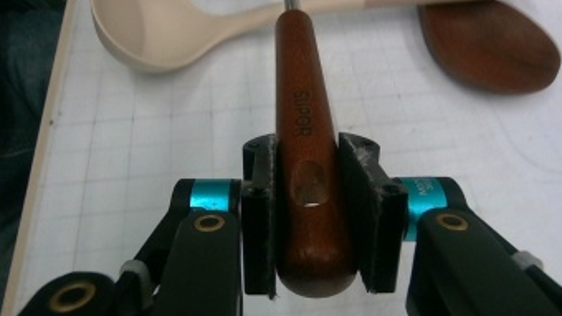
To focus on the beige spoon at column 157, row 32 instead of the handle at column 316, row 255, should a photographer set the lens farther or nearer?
Farther.
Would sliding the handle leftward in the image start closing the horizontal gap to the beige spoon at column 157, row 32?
Yes.
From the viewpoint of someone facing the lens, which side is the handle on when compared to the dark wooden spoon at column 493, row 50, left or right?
Right.
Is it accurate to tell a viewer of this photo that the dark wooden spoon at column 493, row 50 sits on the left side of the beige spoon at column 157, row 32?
No.
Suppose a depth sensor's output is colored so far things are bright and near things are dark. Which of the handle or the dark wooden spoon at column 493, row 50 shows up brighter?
The dark wooden spoon.
